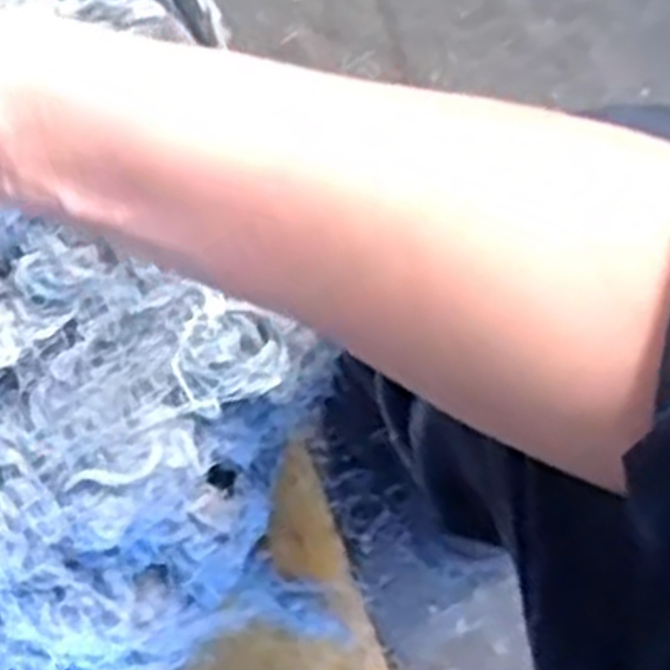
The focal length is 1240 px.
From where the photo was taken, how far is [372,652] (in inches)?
31.66

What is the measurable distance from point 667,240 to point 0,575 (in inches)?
20.22

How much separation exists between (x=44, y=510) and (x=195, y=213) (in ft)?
1.415

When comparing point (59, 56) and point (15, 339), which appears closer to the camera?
point (59, 56)

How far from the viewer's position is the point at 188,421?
28.64 inches

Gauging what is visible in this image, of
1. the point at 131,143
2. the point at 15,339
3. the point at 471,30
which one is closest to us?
the point at 131,143

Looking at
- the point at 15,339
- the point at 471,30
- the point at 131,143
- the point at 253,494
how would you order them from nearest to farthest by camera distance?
the point at 131,143, the point at 15,339, the point at 253,494, the point at 471,30

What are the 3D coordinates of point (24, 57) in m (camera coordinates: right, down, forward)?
(-0.079, -0.070, 0.312)

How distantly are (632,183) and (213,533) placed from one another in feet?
1.618

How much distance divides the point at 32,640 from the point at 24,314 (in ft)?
0.622

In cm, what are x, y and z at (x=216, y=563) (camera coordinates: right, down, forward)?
(-7.3, 14.0, 75.3)

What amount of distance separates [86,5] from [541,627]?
45.4 centimetres

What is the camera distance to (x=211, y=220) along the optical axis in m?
0.311

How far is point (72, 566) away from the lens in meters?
0.712

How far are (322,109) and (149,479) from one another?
42.8 cm

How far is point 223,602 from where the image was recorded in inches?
30.68

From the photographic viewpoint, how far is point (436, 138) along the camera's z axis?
311 mm

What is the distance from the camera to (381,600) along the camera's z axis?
0.816 metres

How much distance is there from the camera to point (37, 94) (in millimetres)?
304

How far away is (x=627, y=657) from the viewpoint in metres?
0.369

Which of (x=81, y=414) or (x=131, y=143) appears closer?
(x=131, y=143)

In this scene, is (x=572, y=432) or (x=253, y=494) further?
(x=253, y=494)

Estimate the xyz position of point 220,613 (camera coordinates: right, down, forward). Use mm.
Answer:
(-74, 179, 785)
